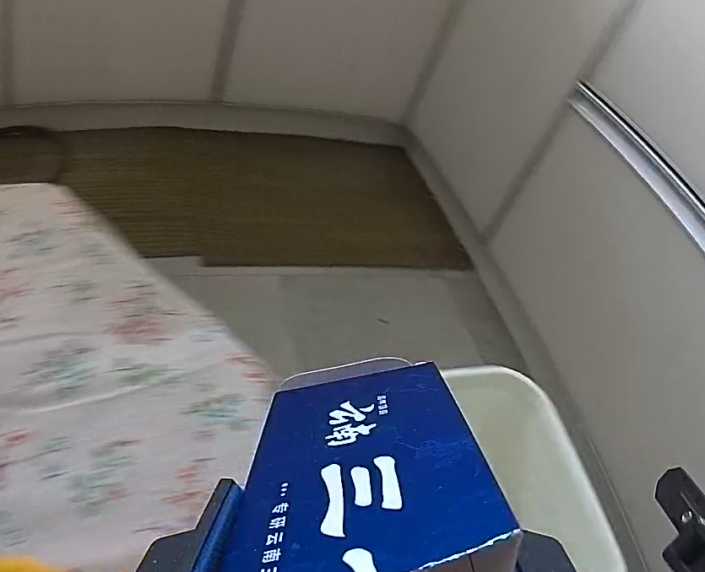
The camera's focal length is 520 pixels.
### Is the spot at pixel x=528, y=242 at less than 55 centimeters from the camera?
no

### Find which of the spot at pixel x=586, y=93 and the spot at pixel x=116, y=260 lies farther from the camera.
the spot at pixel x=586, y=93

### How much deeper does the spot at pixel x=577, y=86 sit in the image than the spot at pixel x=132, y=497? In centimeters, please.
38.5 centimeters

